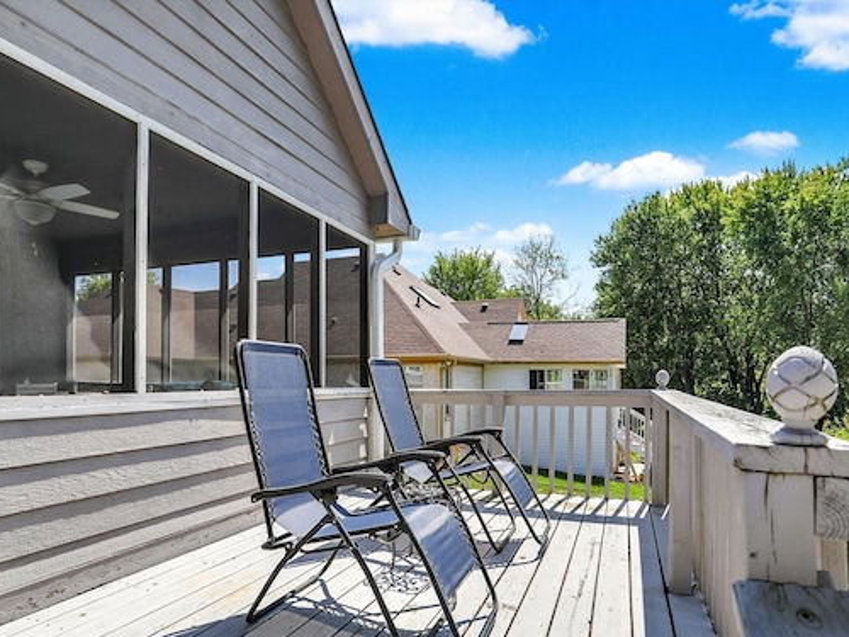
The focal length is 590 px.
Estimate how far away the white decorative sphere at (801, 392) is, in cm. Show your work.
Opposite edges: (801, 345), (801, 429)
Real span ≈ 18.2 cm
Span in the image = 429 - 345 = 84 px
Depth = focal length * real span / span in the image = 590 * 18.2 / 84 = 127.8 cm
